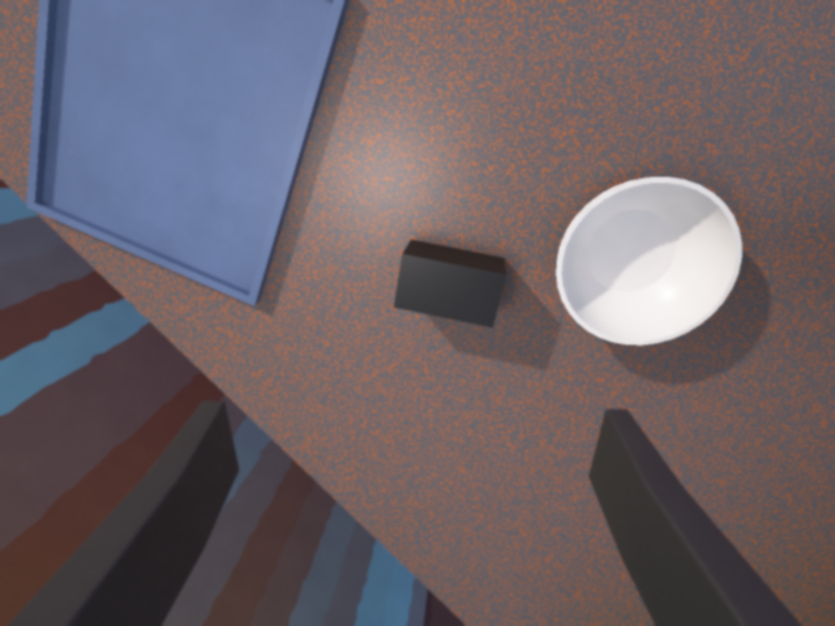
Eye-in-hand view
Determine the lateral and vertical displacement of the end effector required to align it with the tray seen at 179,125 in the end effector's frame. Round it. Reply in plain English.
7 inches to the left and 1 inch up, then it's aligned.

Determine the lateral and vertical displacement of the end effector required to align it with point 82,72 in the end effector's frame. Round it. Reply in plain English.
9 inches to the left and 3 inches up, then it's aligned.

If you want to line up with the bowl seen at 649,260, is it a left or a right move? Answer in a sentence.
The answer is right.

Is the block left or right of the robot hand? Tell me briefly.
Right for the block.

how much do we shift the wrist sideways to center the fingers on point 512,270
Round it. Tell me briefly.
3 inches to the right, roughly.

What's the approach distance from the fingertips to the block? Round it. Tell me briefly.
About 8 inches, forward only.

What's the range from the camera to the tray? Round it. Answer in a sentence.
The tray sits about 14 inches away.

